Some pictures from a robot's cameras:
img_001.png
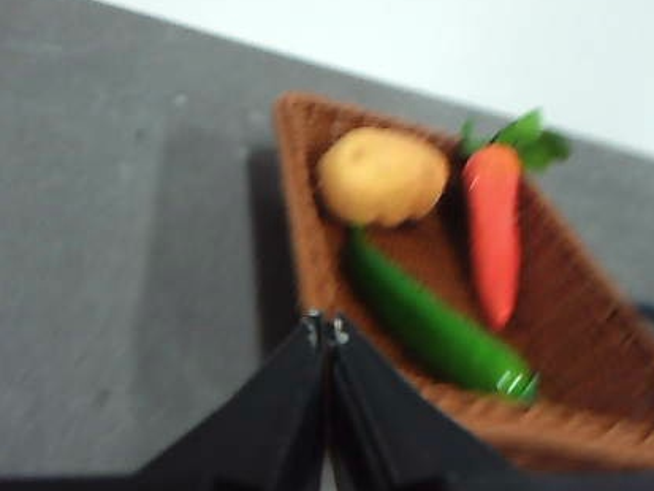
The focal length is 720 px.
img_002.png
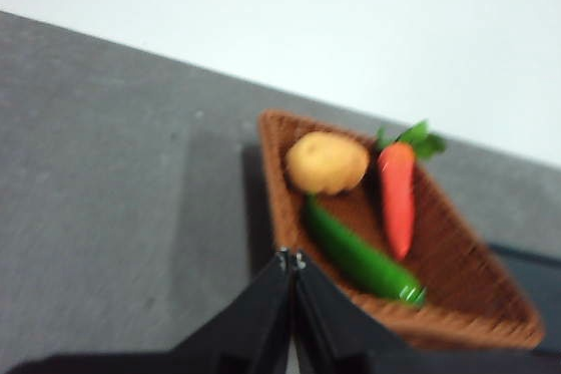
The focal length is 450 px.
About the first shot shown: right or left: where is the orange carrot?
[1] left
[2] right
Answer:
[2] right
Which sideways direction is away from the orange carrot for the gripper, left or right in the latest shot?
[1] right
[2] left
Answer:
[2] left
